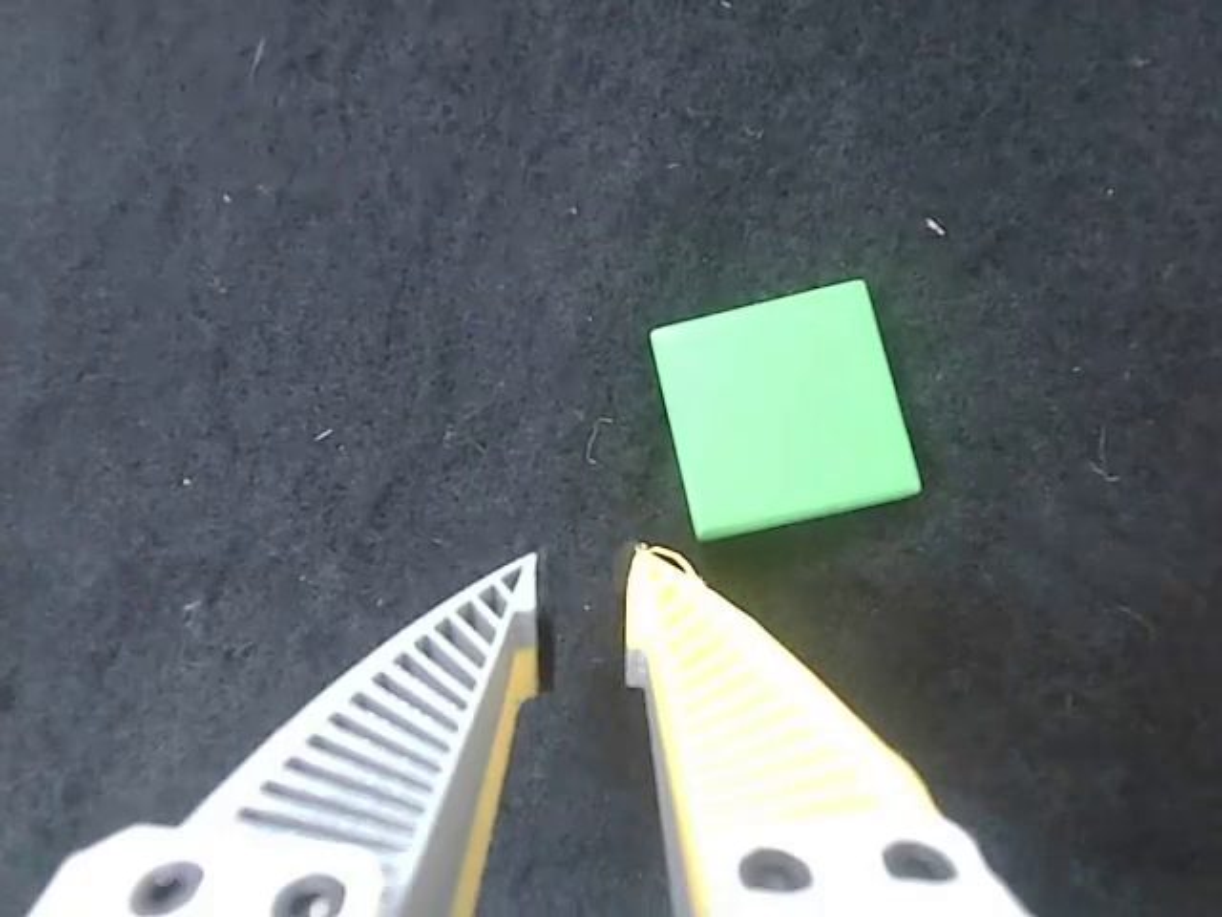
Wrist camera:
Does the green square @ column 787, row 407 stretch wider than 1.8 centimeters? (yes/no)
yes
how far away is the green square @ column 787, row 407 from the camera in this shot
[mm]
approximately 135 millimeters
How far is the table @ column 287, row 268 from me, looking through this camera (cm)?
approximately 16.2 centimeters
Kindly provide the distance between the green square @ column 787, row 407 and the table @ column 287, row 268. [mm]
approximately 95 millimeters
